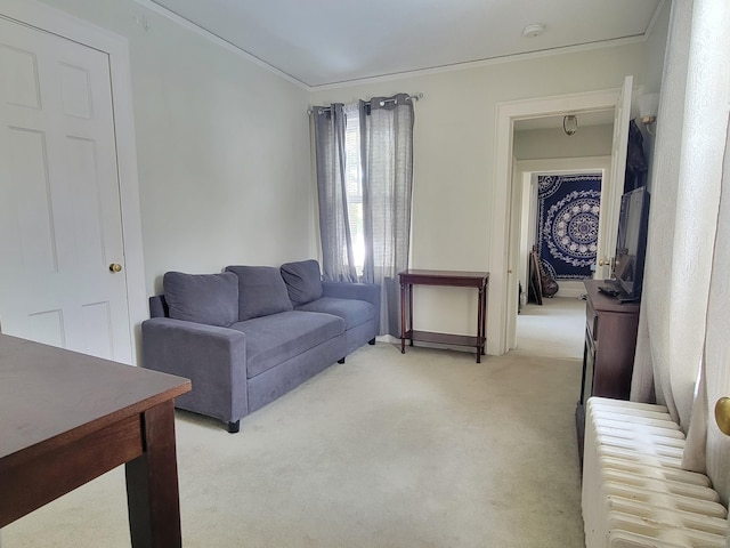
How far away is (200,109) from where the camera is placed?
3.08 metres

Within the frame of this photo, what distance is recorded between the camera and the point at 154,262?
280 centimetres

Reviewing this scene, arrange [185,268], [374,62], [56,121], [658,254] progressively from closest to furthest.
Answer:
1. [658,254]
2. [56,121]
3. [185,268]
4. [374,62]

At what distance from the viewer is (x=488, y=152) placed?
369 centimetres

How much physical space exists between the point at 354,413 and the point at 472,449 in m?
0.78

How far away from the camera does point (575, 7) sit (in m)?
2.71

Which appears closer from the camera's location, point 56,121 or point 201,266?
point 56,121

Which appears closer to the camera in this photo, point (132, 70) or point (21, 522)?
point (21, 522)

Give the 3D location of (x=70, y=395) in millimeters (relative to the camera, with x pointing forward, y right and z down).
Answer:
(864, -612, 252)

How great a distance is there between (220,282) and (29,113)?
1.44 m

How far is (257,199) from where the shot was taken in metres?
3.69

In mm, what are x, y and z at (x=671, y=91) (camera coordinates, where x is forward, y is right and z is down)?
(1554, 1143, -679)

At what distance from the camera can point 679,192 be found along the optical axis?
4.60 feet

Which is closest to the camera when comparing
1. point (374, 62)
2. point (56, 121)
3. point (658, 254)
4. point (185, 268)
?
point (658, 254)

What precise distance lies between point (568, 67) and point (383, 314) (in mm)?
2646

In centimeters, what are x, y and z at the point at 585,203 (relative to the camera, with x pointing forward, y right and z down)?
(740, 392, -125)

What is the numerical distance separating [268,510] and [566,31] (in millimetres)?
3600

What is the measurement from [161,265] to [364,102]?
237cm

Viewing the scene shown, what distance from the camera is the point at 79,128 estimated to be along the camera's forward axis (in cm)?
234

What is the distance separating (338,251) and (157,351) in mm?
2021

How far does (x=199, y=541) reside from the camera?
159 cm

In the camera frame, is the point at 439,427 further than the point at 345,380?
No

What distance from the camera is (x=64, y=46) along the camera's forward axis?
2.25m
